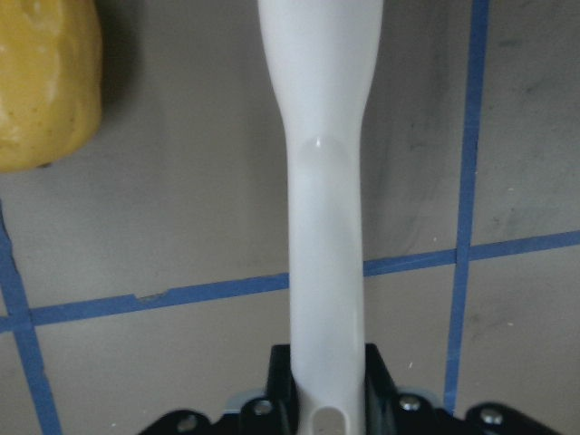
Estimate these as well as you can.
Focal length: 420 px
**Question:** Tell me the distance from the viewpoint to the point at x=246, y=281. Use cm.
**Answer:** about 22.7 centimetres

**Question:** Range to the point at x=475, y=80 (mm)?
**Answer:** about 224 millimetres

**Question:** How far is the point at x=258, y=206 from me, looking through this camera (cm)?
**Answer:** about 21.6 centimetres

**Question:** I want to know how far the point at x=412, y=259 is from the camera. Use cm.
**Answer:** about 24.8 centimetres

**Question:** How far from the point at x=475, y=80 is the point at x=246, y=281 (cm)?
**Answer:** about 16.3 centimetres

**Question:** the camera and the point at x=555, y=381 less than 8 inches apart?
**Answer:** nope

